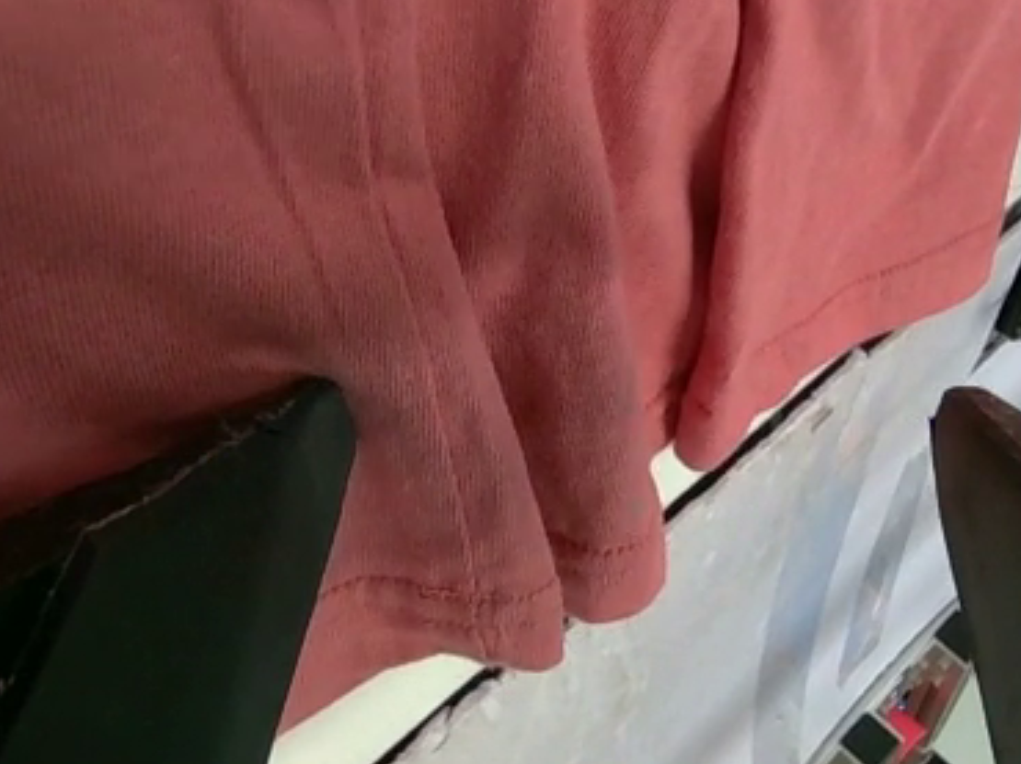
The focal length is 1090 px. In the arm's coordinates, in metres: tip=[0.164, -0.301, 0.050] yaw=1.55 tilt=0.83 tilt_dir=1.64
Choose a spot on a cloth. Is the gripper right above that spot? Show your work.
Cloth: pixel (487, 20)
Spot straight below the gripper: (513, 317)
Offset right in the image ≈ 0.007 m (as if seen from straight overhead; perspective puts the point's pixel left of the landing spot)
Offset up in the image ≈ 0.045 m
Image right, in the arm's axes = (cos(yaw), sin(yaw)) = (cos(1.55), sin(1.55)) = (0.021, 1.000)
Image up, in the arm's axes = (-sin(yaw), cos(yaw)) = (-1.000, 0.021)
Move = offset right × image right + offset up × image up = 0.007 × (0.021, 1.000) + 0.045 × (-1.000, 0.021) = (-0.045, 0.008) m
Target = tip + move = (0.164, -0.301) + (-0.045, 0.008) = (0.119, -0.293) m
Length of the move = √((-0.045)² + 0.008²) = 0.046 m
Lined up (within 0.02 m)? 0.046 ≥ 0.02, so no
